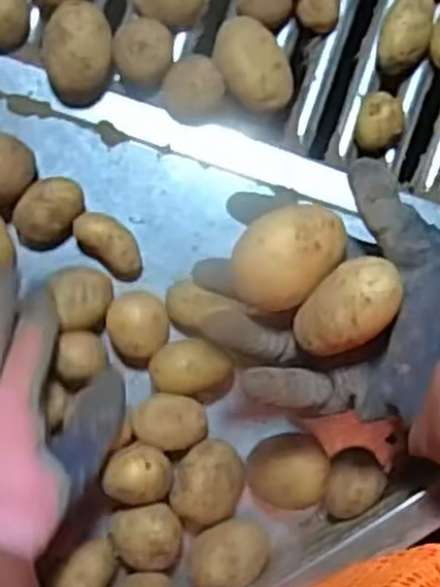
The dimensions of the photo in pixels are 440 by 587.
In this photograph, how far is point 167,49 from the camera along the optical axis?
0.51 meters

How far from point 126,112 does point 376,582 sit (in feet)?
1.09

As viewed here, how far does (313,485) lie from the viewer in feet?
1.57

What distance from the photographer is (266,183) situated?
1.738 feet

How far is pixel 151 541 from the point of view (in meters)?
0.49

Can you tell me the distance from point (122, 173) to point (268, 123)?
102 mm

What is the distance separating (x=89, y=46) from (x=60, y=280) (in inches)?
5.59

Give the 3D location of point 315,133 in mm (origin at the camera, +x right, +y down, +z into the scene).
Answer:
(64, -107, 538)

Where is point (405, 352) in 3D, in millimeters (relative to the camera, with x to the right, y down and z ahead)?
(92, 29, 390)

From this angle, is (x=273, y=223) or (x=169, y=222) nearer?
(x=273, y=223)

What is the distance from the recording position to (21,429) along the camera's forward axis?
17.61 inches

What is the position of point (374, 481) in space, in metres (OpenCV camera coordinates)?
(0.098, 0.119, 0.496)

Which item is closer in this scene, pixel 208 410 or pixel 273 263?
pixel 273 263

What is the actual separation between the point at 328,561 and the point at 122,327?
0.19m

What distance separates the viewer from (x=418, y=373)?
389 millimetres

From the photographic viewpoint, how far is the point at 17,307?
0.49 m

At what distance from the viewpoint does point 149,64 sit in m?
0.51

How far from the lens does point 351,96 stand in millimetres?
537

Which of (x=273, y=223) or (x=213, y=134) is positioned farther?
(x=213, y=134)

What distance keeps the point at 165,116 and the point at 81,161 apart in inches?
2.41

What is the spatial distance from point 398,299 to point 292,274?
0.05 m
